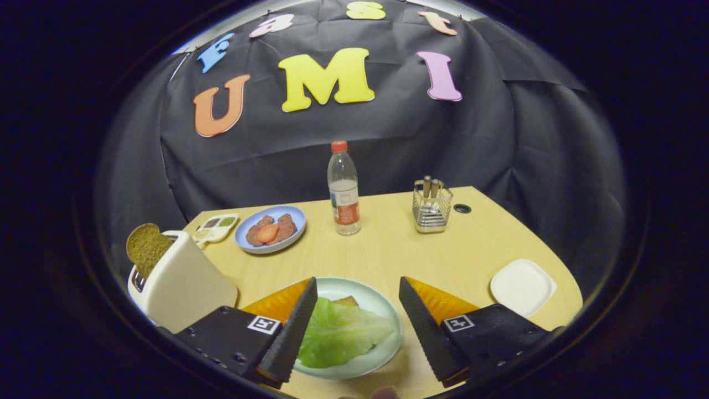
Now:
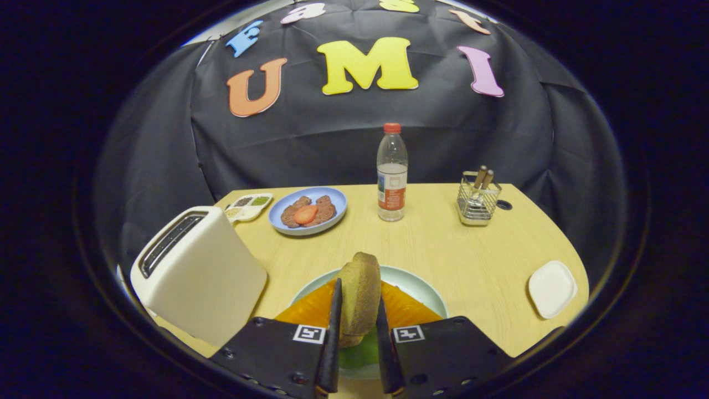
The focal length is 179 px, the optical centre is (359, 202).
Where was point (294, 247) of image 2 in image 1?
[259, 265]
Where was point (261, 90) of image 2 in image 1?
[225, 108]
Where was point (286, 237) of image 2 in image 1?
[252, 255]
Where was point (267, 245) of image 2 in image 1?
[235, 264]
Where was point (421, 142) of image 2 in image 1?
[378, 154]
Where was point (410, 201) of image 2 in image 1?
[365, 214]
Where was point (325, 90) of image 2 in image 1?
[285, 107]
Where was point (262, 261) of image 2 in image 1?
[232, 279]
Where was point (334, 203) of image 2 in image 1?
[294, 221]
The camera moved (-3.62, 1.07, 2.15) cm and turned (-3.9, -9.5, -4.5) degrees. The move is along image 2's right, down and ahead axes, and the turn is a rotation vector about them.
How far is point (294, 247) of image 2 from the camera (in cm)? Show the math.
Same point in image 1: (259, 265)
Lens distortion: too large to triangulate
Estimated depth ≈ 34.1 cm
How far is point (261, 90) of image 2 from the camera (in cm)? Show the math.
Same point in image 1: (225, 108)
Lens distortion: too large to triangulate
Estimated depth ≈ 52.6 cm
